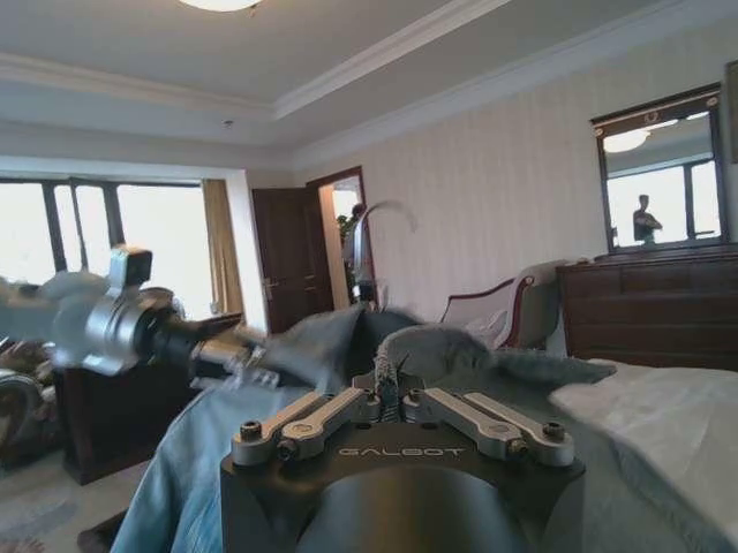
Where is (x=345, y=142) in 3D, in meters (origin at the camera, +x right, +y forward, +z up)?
(-0.204, 4.900, 1.492)

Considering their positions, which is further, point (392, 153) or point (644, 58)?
point (392, 153)

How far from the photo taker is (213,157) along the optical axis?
4.631m

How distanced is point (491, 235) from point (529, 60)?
1407 millimetres

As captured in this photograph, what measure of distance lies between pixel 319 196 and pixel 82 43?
9.685ft

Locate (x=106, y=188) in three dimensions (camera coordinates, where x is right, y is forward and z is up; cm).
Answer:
(-250.9, 435.9, 88.8)

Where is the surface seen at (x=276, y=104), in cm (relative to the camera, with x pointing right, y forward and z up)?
(-79.4, 405.7, 158.3)

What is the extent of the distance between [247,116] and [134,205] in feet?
5.244

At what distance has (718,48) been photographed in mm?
2740

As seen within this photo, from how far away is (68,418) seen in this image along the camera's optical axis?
259.8 centimetres

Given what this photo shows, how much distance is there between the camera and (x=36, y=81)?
9.080 ft

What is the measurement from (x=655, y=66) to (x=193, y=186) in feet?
14.243

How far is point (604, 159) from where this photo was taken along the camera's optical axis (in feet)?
10.506

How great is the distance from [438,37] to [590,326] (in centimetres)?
215.9

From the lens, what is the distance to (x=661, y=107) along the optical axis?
2.934m

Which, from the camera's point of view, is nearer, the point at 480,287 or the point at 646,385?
the point at 646,385

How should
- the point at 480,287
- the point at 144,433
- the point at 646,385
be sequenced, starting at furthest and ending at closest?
1. the point at 480,287
2. the point at 144,433
3. the point at 646,385

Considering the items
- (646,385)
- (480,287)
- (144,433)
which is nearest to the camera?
(646,385)

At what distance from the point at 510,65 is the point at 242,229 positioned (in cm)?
309.6

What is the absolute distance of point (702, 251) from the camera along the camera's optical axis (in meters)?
2.651

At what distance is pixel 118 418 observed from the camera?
108.61 inches

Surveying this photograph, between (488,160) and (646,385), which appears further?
(488,160)

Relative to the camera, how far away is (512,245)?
380.3cm
